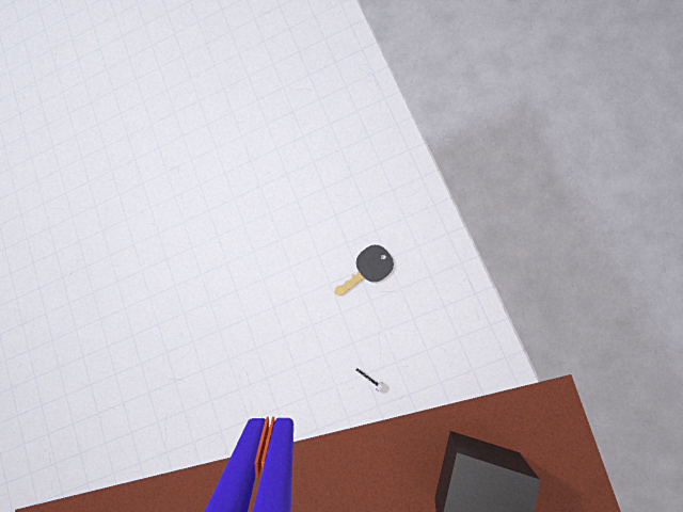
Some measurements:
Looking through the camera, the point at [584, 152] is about 108.8 cm away.
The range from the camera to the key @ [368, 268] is 31.3 cm.
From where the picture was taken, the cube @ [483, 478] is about 24.0 cm away.
